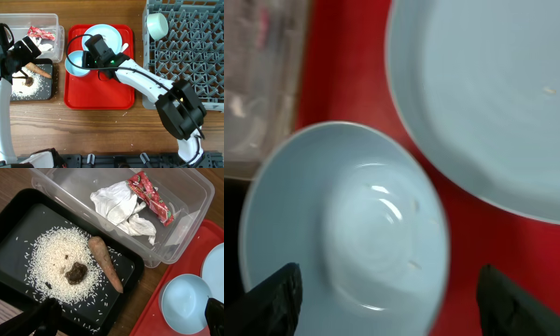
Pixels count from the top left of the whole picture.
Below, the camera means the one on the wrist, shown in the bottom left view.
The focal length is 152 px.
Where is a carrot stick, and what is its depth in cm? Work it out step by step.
Pixel: (105, 261)
Endpoints: (92, 237), (122, 291)
Size in pixels = sqrt((122 - 92)^2 + (291 - 237)^2) = 62 px
True size ≈ 12.6 cm
Depth = focal length * true size / size in pixels = 152 * 12.6 / 62 = 30.9 cm
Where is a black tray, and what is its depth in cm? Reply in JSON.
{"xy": [11, 219], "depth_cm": 28.0}
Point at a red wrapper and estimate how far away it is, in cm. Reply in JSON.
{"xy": [151, 196], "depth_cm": 33.8}
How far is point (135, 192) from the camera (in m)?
0.329
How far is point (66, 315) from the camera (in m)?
0.292
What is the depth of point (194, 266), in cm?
37.1
